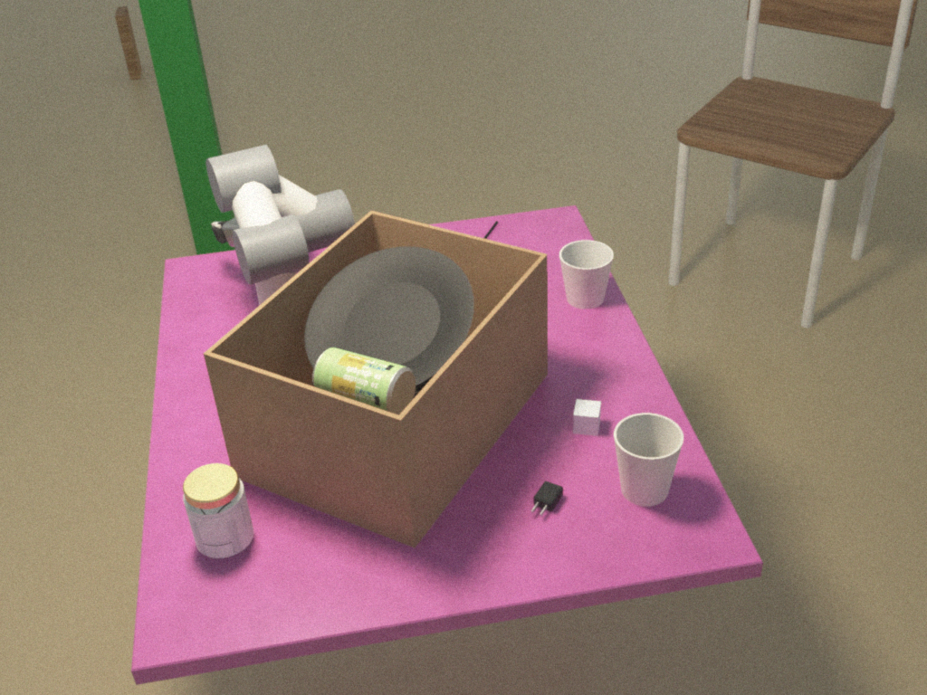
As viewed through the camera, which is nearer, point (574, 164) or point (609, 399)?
point (609, 399)

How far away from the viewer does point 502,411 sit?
5.132 ft

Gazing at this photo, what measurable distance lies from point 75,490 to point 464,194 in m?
1.571

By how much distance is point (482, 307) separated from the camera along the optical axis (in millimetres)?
1669

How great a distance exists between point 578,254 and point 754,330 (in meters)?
1.153

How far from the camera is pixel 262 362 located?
152.0cm

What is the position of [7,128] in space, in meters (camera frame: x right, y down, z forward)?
(-1.694, -0.816, 4.053)

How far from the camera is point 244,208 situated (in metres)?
1.648

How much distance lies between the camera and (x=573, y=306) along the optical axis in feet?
6.007

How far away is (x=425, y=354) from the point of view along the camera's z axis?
147.2 cm

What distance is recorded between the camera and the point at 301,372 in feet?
5.299

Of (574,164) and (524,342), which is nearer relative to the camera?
(524,342)

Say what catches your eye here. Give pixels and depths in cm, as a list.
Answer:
- cup (651, 442): 147.4 cm

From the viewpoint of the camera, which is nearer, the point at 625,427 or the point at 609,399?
the point at 625,427

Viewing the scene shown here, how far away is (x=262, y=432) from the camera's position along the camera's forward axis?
1.442 metres

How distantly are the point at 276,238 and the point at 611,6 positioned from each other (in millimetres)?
3514

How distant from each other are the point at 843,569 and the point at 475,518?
1072 millimetres

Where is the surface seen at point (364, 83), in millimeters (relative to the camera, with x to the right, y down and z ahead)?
(-383, -1020, 4218)
